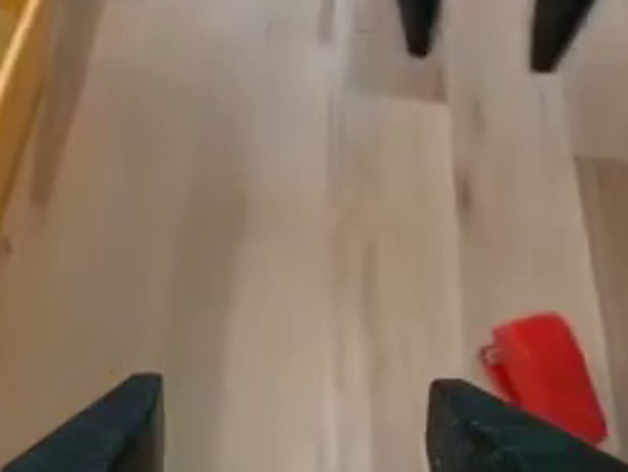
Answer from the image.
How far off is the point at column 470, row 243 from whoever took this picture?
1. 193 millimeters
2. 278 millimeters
2
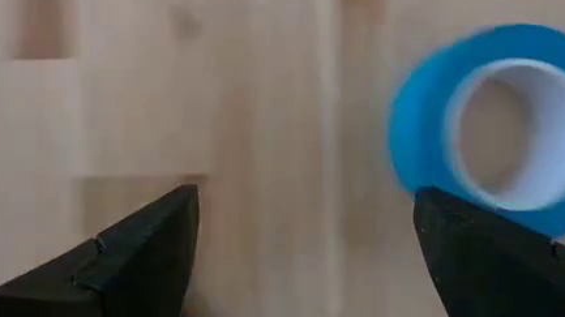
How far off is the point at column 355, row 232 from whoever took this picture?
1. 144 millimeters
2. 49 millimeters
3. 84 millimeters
1
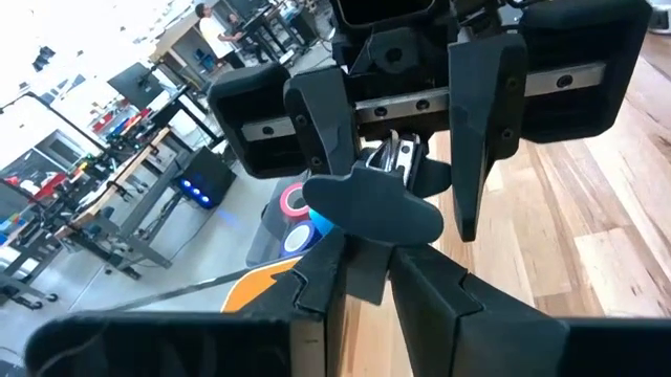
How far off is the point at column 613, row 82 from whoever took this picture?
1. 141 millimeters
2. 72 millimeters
1
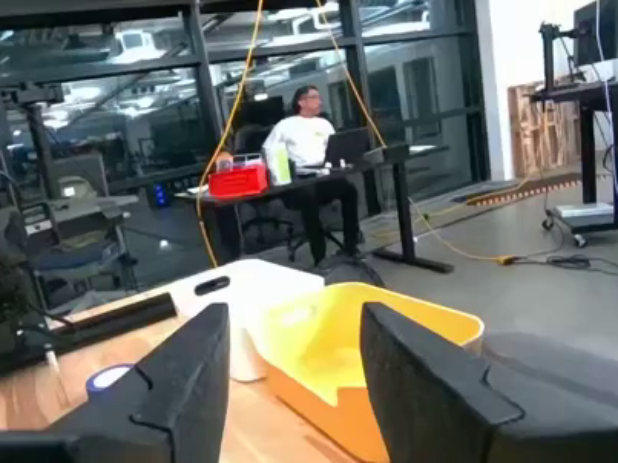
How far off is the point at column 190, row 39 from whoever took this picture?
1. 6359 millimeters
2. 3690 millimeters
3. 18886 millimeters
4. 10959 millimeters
2
